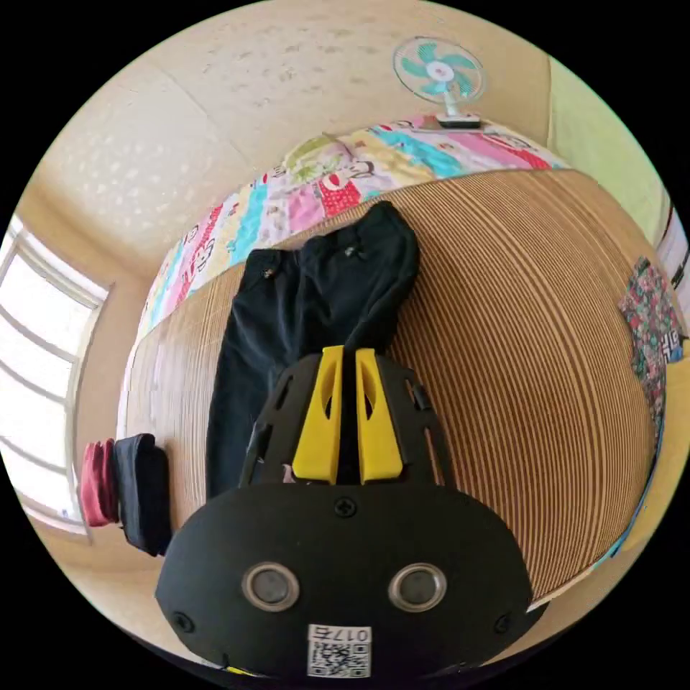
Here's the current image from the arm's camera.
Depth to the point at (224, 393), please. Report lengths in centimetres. 36.6 cm
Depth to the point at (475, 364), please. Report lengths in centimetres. 24.4 cm
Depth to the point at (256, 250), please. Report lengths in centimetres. 47.1 cm
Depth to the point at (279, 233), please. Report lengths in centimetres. 52.6 cm
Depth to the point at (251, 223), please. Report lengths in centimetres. 63.5 cm
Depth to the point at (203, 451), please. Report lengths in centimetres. 36.7 cm
